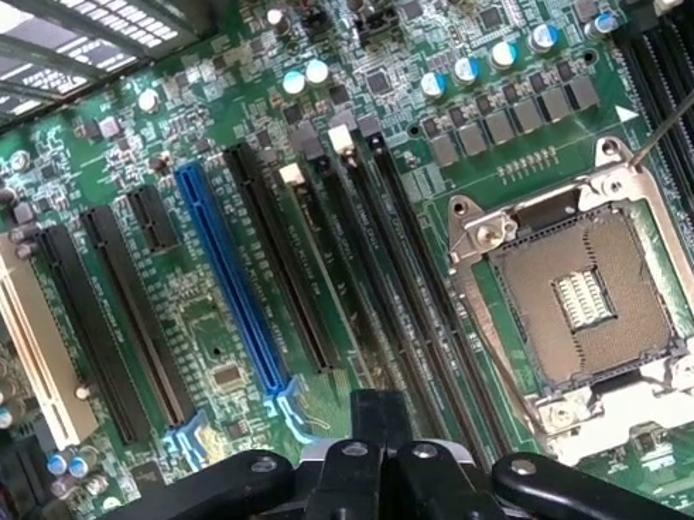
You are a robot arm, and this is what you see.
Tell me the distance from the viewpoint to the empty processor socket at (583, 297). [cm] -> 20.1
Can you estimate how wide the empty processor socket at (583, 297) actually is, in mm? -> 50
